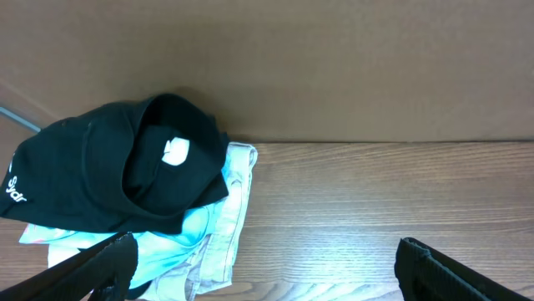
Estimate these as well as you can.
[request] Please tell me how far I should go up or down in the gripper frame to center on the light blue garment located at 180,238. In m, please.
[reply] Move the gripper 0.161 m down.
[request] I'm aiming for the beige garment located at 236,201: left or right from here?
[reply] left
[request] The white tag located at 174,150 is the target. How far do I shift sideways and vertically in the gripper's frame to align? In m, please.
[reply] The gripper should go 0.102 m left and 0.058 m down.
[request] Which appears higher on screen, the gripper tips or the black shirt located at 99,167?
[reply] The black shirt located at 99,167 is higher in the 2D image.
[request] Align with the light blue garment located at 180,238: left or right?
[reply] Left, no doubt.
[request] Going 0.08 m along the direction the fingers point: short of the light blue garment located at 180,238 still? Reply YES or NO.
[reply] YES
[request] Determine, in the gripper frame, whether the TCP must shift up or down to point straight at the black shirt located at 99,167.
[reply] Go down.
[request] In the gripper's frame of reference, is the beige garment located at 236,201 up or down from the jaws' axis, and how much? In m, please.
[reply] You'd move 0.176 m down.
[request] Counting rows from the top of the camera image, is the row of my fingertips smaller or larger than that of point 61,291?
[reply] The row number is smaller for the fingertips.
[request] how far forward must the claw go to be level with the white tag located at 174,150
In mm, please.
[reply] Close to 196 mm.
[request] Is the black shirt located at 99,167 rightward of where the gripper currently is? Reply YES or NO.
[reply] NO
